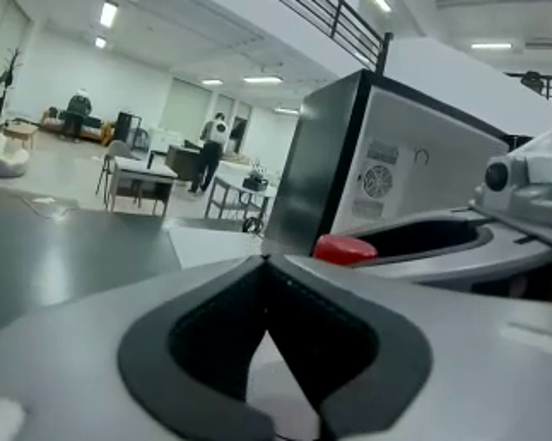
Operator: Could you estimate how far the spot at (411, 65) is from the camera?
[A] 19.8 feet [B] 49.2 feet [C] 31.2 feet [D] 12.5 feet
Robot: [D]
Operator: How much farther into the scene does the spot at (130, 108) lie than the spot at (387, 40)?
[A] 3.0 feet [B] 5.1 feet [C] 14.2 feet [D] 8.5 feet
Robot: [B]
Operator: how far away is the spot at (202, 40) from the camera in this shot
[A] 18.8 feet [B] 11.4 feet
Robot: [B]
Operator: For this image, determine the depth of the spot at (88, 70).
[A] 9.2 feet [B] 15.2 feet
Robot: [B]
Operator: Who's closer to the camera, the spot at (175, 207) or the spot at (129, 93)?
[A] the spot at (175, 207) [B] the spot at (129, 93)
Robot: [A]
